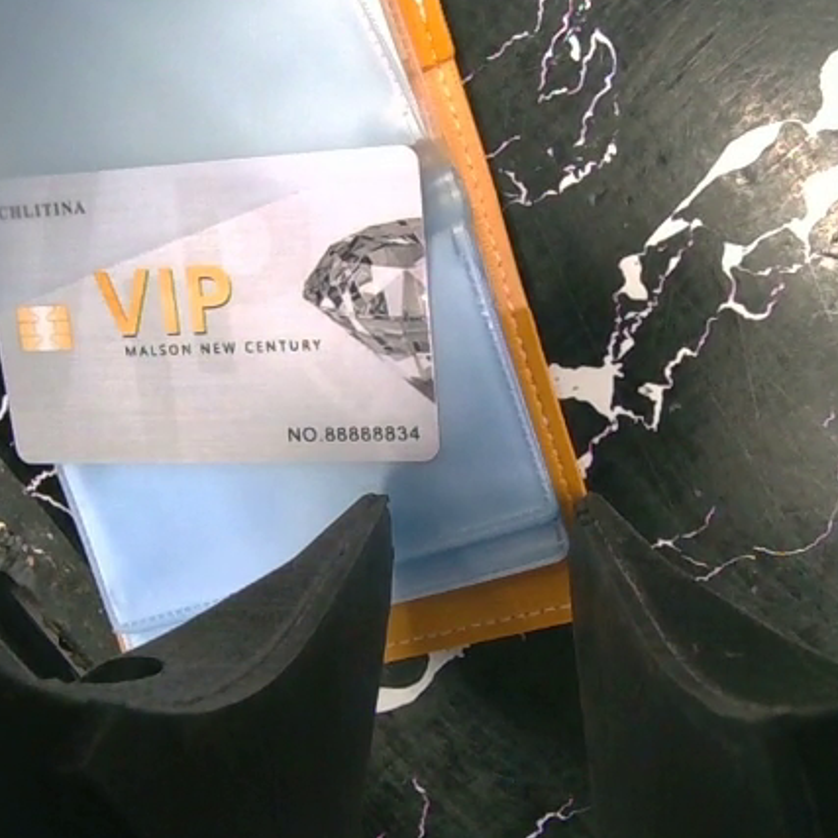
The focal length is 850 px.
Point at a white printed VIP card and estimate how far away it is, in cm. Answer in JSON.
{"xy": [207, 287], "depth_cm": 15.3}
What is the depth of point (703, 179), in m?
0.144
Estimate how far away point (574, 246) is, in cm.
15.0
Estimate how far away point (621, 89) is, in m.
0.144
